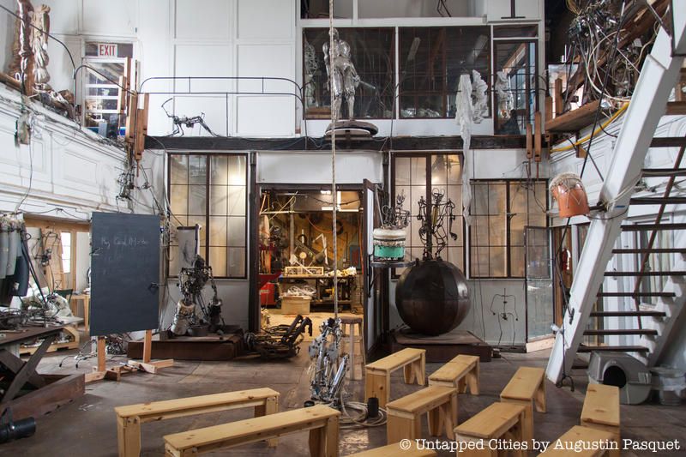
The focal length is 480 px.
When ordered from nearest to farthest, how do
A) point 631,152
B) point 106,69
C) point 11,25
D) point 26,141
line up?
point 631,152, point 26,141, point 11,25, point 106,69

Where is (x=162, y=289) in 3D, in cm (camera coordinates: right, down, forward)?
(-343, 116, 916)

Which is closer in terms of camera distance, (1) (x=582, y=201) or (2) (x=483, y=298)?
(1) (x=582, y=201)

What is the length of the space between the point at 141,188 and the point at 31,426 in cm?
537

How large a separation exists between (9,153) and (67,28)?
198 inches

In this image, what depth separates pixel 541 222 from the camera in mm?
9023

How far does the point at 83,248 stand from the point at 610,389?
10830mm

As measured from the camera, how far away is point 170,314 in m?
9.15

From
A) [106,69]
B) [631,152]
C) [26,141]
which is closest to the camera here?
[631,152]

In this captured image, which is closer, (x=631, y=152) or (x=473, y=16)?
(x=631, y=152)

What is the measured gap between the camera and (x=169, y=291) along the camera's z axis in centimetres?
921

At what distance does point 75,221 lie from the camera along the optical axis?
7211 millimetres

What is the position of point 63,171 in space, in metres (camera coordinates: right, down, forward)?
(-3.97, -0.80, 6.85)

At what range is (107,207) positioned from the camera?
26.6ft

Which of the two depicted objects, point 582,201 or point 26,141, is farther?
point 26,141

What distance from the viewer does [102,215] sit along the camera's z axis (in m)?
6.51

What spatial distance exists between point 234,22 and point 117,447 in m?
8.14

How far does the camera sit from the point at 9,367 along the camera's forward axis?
5051mm

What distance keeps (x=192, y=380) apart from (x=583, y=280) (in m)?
4.99

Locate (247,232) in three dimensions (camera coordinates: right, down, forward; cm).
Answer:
(-183, 8, 922)

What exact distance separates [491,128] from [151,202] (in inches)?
263

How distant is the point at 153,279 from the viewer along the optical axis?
23.0 ft

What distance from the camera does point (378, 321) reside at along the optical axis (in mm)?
8461
